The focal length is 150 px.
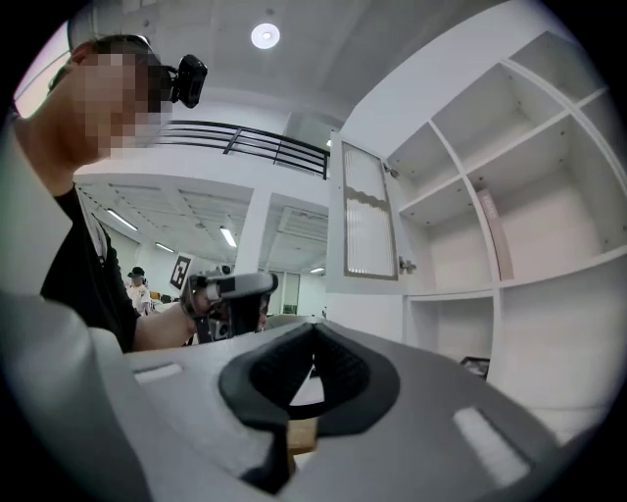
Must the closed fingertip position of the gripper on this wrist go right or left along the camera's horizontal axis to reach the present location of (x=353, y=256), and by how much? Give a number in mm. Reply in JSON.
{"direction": "right", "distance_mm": 115}

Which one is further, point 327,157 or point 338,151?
point 327,157

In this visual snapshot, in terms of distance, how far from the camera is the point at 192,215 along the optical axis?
2636 mm

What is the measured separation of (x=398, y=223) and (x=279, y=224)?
2.313m

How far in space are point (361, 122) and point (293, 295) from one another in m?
5.993

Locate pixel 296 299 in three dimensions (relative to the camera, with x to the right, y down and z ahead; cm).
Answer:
(-79.5, 212.0, 604.4)

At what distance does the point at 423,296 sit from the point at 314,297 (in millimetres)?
6035

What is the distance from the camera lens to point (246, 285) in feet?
0.608

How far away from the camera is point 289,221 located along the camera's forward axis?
266.2 cm

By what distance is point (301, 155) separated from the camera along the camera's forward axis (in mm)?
2364

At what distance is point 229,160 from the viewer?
5.144 ft

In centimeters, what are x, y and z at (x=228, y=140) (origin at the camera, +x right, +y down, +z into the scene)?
(-135.6, -170.9, 181.8)

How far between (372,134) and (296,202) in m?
1.157

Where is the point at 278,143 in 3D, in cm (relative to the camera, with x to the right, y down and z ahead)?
(-61.3, -178.1, 214.2)

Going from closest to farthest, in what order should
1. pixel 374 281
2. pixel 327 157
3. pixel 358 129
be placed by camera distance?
pixel 374 281, pixel 358 129, pixel 327 157

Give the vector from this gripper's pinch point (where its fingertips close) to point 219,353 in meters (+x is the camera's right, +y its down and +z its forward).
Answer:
(-0.038, -0.004, -0.052)

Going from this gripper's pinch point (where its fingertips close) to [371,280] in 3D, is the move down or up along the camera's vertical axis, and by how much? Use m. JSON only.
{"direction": "down", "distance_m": 0.039}

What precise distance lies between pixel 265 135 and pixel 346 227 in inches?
104.54

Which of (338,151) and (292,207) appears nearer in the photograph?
(338,151)

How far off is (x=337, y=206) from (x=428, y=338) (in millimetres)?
612

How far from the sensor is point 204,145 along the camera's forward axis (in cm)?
169.1

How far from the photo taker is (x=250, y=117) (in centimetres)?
240.4

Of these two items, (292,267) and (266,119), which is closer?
(266,119)

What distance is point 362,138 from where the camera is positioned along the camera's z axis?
134.6 centimetres

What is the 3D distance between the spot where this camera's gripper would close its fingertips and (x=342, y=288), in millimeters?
281

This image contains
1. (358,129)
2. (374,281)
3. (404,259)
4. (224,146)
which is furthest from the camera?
(224,146)

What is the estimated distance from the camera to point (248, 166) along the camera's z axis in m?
1.635
